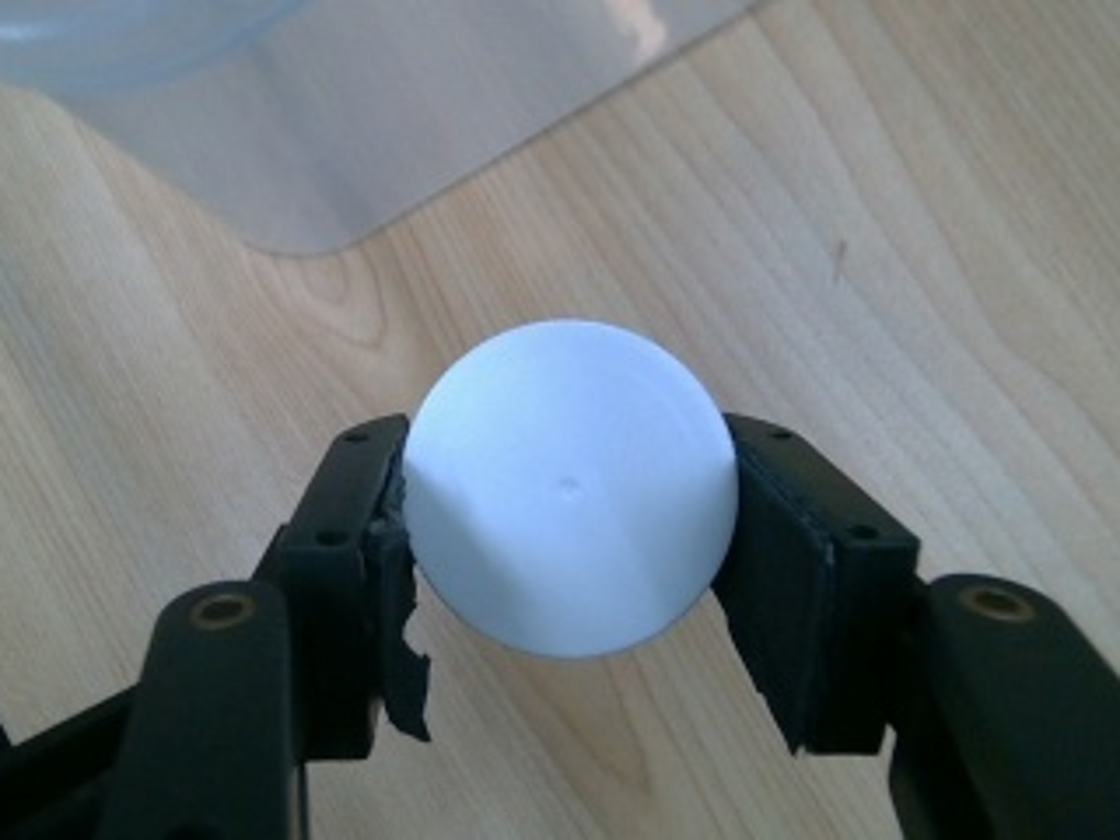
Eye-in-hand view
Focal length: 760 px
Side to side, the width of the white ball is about 1.5 inches.
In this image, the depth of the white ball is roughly 3.4 inches.
